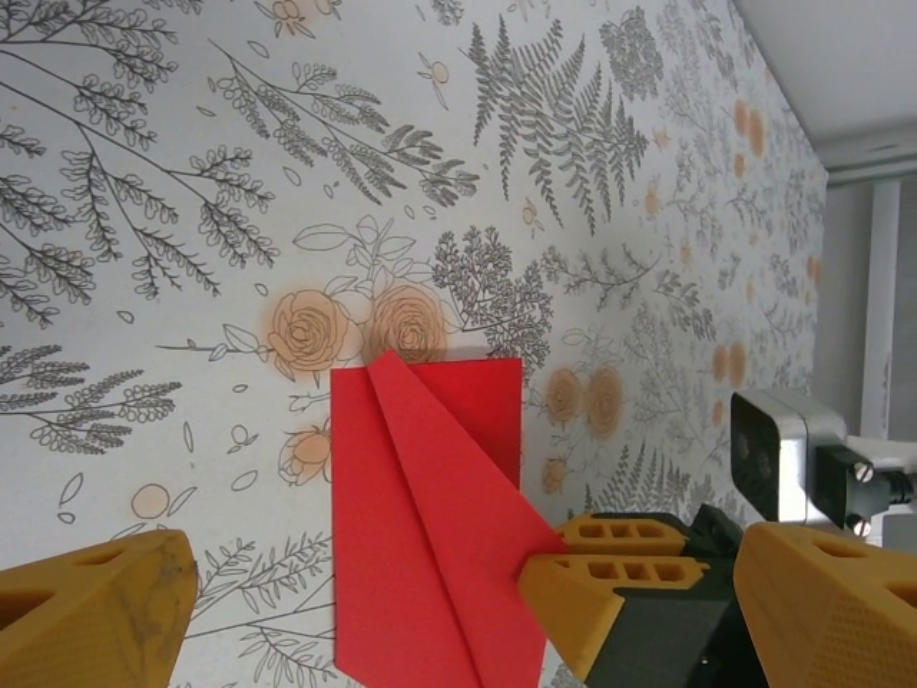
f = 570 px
How far across, left or right, is the red paper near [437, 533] from the jaws?
0.8cm left, roughly.
Going 7cm along the direction the fingers point: short of the red paper still?
yes
